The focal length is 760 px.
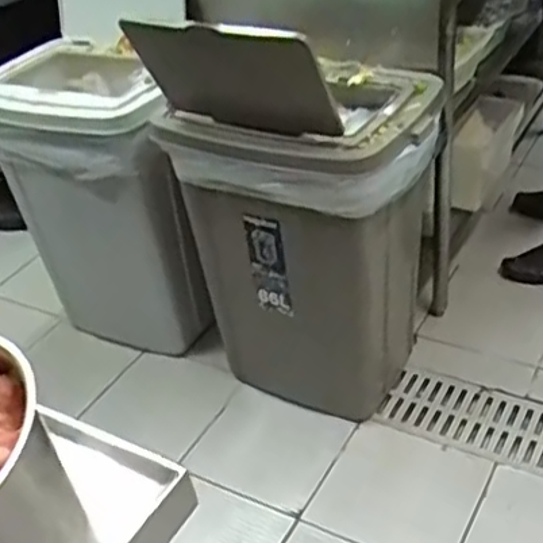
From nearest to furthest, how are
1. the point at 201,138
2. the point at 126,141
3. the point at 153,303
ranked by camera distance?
the point at 201,138 → the point at 126,141 → the point at 153,303

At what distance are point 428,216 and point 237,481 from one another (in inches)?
28.80

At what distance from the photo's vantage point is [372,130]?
130.3 cm

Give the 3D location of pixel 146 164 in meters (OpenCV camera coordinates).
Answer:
(-0.260, -0.223, 1.599)

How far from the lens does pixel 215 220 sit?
1500mm

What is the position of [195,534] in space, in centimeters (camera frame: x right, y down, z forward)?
(-14.5, 50.0, 144.1)

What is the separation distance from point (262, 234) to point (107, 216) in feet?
1.42

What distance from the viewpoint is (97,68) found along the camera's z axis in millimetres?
1849

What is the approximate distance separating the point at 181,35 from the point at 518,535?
107.4 cm

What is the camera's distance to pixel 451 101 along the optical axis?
5.053ft

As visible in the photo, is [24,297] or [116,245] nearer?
[116,245]

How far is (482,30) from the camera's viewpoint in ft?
5.42

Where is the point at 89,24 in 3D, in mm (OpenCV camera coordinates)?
(-426, -578, 1815)

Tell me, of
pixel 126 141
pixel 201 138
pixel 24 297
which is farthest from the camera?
pixel 24 297

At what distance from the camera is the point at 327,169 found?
1.25m

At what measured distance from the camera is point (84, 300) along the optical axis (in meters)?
1.88

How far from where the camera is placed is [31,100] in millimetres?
1633

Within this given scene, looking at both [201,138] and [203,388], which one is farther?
[203,388]

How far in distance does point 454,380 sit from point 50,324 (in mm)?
1093

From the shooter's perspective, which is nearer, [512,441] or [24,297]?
[512,441]

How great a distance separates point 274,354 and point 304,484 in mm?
287

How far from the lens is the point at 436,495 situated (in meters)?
1.52

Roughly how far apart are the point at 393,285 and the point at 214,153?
19.66 inches
